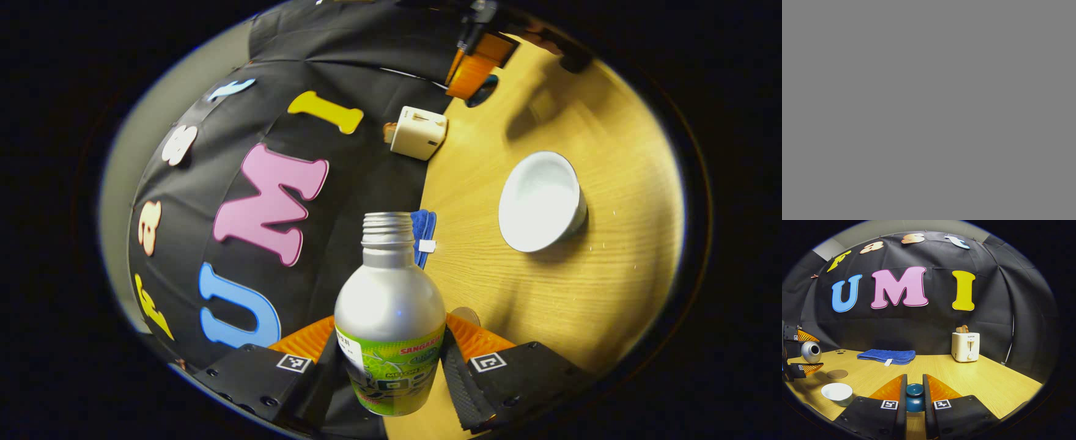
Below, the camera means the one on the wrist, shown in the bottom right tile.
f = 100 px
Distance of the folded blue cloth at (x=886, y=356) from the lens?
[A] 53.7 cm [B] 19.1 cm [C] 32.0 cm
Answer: [A] 53.7 cm
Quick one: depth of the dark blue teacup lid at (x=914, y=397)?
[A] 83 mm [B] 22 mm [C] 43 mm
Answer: [A] 83 mm
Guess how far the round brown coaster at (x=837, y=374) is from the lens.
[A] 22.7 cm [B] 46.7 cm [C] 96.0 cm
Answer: [A] 22.7 cm
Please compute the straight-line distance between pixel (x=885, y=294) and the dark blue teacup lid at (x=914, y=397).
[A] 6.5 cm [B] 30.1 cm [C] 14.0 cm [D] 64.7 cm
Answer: [D] 64.7 cm
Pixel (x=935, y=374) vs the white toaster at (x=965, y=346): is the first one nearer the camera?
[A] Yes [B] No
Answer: [A] Yes
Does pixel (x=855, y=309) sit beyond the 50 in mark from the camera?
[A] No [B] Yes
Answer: [A] No
